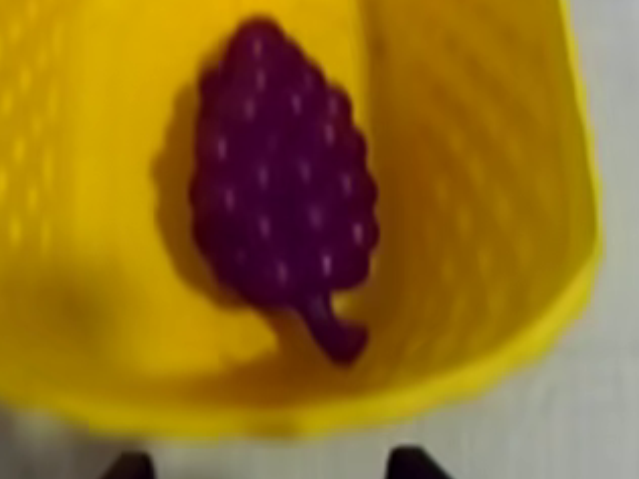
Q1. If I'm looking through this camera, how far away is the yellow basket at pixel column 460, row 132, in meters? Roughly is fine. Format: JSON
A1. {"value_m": 0.28}

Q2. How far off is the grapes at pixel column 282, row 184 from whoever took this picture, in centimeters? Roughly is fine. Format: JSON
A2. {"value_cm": 27}

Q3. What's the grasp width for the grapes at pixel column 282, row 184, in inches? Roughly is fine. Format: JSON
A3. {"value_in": 3}

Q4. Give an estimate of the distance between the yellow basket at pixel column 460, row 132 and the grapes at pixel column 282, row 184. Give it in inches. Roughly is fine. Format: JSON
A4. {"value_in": 3}

